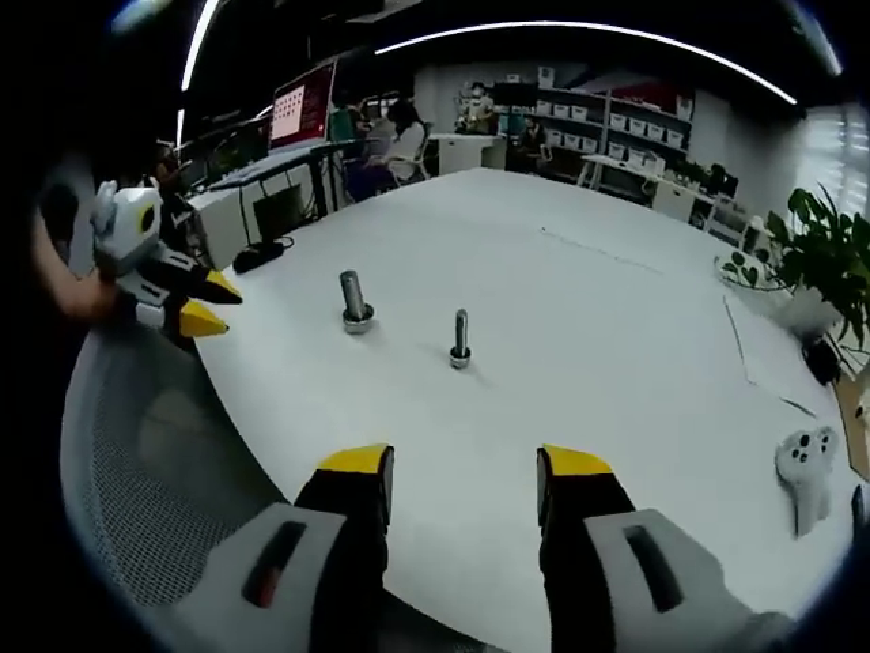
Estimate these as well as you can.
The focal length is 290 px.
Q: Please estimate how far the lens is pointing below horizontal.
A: 41 degrees.
